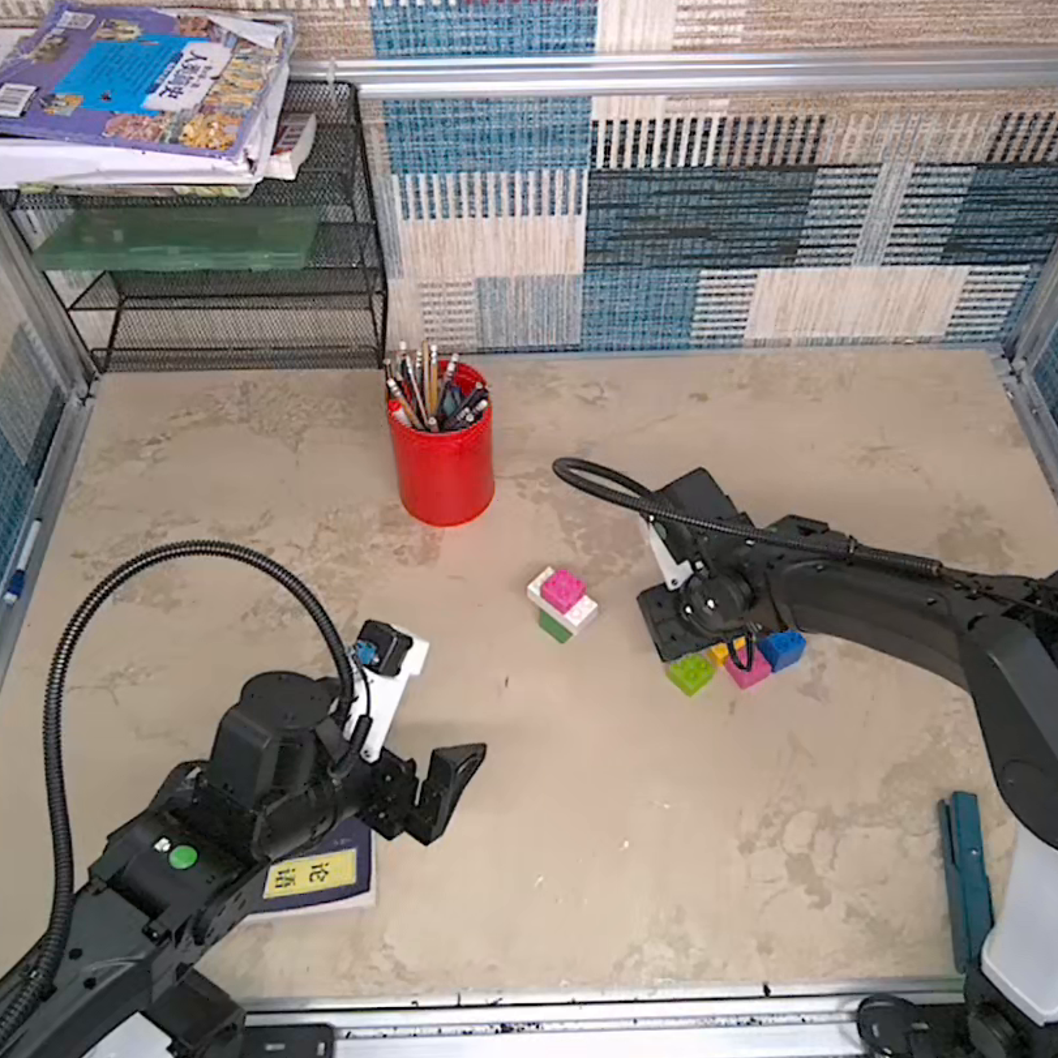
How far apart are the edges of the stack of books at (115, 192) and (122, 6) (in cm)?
20.0
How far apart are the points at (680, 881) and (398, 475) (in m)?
0.486
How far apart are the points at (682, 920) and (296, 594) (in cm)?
44.1
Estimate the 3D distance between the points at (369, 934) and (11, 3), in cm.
88.5
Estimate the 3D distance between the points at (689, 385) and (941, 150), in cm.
37.7
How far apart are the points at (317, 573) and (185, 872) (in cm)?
48.5
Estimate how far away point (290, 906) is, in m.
0.829
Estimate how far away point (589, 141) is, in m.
1.052
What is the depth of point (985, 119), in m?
1.035
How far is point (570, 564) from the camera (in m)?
1.051
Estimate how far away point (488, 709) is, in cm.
95.8
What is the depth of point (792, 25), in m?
0.948
